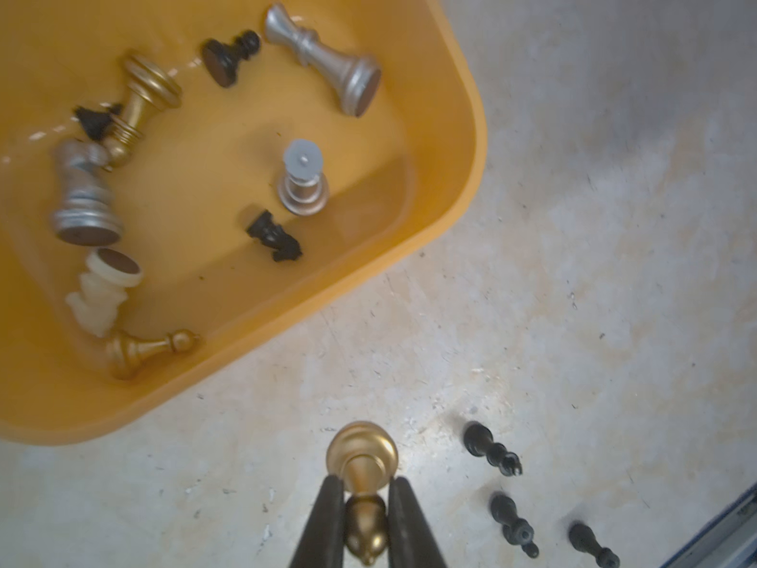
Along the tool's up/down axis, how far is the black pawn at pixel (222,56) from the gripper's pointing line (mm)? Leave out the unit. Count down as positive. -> -119
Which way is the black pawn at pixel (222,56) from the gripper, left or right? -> left
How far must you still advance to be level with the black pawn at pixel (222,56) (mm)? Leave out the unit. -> 148
